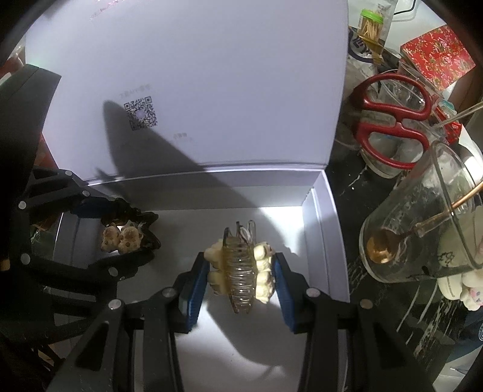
- Find the depth of the gold spoon at (383, 246). Give it in millimeters.
= 111
- Find the depth of the box lid at (196, 75). Give it in millimeters.
= 72
- Find the depth of the QR code at (141, 112). Give it in millimeters.
= 84
- Find the depth of the surface at (165, 241). Give it in millimeters.
= 157
- Find the depth of the surface at (273, 164). Give it in millimeters.
= 114
- Find the depth of the surface at (176, 167). Give it in millimeters.
= 116
